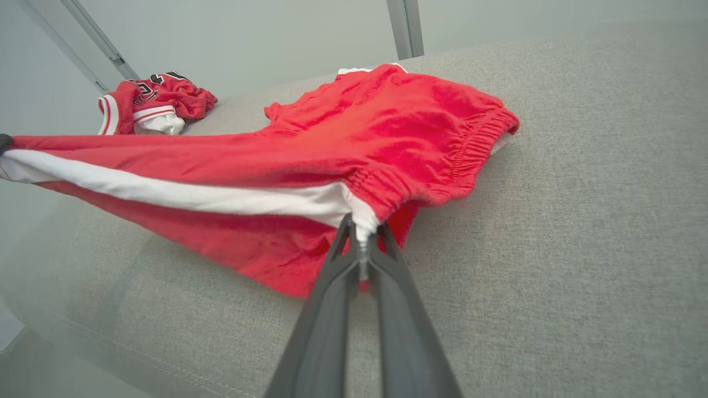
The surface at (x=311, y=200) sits 12.1cm from the camera.
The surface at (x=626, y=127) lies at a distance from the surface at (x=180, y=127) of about 55.8cm.
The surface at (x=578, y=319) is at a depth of 13.0cm.
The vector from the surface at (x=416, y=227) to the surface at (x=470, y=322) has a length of 6.6cm.
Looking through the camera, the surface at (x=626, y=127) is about 18.9cm away.
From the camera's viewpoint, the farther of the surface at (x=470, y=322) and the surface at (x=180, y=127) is the surface at (x=180, y=127).
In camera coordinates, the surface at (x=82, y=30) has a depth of 81.6cm.
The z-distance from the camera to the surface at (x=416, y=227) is 18.8cm.
